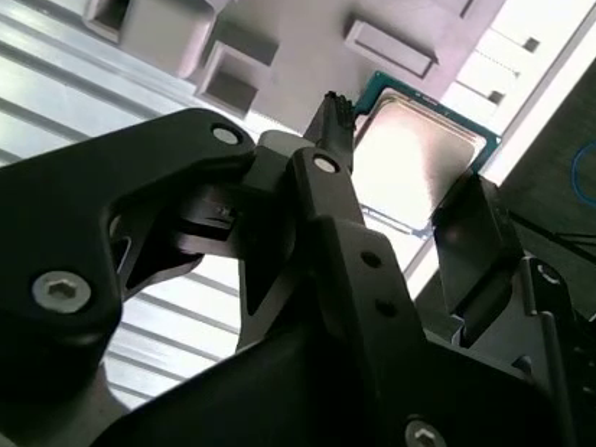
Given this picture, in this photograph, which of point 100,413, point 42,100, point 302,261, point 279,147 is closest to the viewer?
point 100,413

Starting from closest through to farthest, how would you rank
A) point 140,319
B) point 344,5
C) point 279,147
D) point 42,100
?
point 279,147 < point 344,5 < point 42,100 < point 140,319

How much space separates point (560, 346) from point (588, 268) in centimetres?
151.9

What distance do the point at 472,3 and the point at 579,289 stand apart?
1366 millimetres

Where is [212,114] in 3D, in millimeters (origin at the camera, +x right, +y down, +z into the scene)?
(-17, -22, 115)

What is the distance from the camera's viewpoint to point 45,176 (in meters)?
0.084

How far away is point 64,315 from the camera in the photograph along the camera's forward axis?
6.7 centimetres

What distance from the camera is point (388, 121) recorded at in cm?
14.2

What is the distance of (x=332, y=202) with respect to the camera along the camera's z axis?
0.102 m

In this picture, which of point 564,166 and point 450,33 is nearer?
point 450,33

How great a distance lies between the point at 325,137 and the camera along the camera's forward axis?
0.428 feet

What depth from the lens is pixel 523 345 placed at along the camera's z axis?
9.9cm

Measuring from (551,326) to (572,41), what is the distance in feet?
1.018

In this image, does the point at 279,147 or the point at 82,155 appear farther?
the point at 279,147

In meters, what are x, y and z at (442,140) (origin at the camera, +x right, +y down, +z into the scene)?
(0.037, -0.021, 0.144)

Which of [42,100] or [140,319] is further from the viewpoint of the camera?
[140,319]

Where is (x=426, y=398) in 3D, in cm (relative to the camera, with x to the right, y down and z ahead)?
(1.6, 2.2, 7.0)

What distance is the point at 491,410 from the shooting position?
80mm

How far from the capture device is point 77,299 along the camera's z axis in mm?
69

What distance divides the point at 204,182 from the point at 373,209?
67mm

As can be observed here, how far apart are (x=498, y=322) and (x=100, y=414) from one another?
7.7 cm

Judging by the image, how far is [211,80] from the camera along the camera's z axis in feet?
1.123
